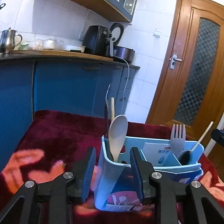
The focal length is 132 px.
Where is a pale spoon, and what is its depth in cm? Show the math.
Location: (117, 135)
Edge pixels: (111, 155), (122, 114)
Apparent span = √((122 − 111)² + (155 − 114)²) = 42 px
Physical span ≈ 5.7 cm
Distance = focal length × physical span / apparent span = 132 × 5.7 / 42 = 17.9 cm
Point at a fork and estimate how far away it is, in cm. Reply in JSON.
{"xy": [177, 140], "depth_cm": 20.0}
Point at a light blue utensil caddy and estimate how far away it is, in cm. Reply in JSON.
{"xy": [110, 185], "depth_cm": 14.7}
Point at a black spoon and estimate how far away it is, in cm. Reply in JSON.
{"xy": [185, 156], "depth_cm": 21.8}
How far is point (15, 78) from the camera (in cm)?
35.1
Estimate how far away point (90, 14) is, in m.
1.06
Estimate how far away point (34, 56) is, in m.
0.37
